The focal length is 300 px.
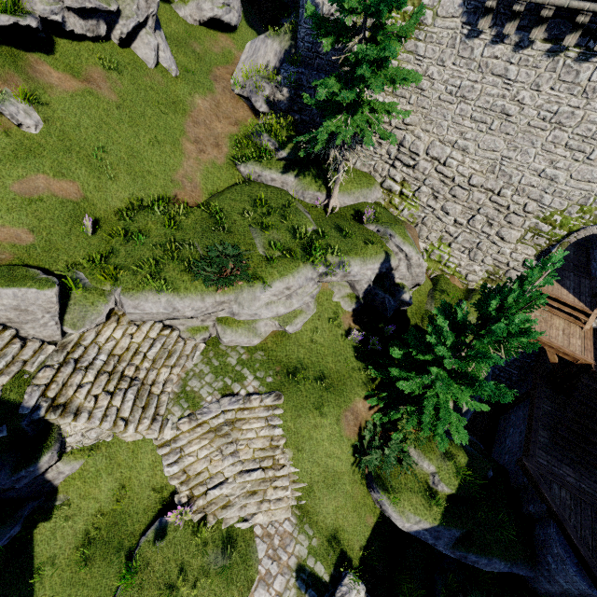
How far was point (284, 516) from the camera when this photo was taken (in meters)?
10.0

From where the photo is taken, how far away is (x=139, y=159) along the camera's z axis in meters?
12.5

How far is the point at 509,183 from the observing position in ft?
41.3

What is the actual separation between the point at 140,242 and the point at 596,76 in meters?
16.5

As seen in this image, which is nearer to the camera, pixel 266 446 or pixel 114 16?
pixel 266 446

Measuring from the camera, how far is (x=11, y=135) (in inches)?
400

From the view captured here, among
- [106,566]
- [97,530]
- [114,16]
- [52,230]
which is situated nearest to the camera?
[106,566]

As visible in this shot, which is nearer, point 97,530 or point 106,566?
point 106,566

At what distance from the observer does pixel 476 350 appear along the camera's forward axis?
800cm

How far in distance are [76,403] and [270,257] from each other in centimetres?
762

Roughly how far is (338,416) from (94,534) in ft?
27.3

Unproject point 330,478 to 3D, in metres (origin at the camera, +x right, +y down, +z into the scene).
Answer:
(1.13, 6.34, 10.48)

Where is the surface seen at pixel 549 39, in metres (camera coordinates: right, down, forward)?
(8.29, -8.54, 9.84)

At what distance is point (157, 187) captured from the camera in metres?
12.7

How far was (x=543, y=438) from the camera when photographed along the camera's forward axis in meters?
11.8

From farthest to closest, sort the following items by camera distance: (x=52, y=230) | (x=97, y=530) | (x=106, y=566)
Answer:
1. (x=52, y=230)
2. (x=97, y=530)
3. (x=106, y=566)

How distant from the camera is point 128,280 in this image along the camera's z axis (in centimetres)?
1013

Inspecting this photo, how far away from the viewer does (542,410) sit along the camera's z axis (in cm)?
1260

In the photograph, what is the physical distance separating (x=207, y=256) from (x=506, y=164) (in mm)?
12659

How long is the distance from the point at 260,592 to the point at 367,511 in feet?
14.2

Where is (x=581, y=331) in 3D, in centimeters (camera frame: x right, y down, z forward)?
(1255, 147, 1323)

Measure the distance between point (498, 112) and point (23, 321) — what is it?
17973 millimetres
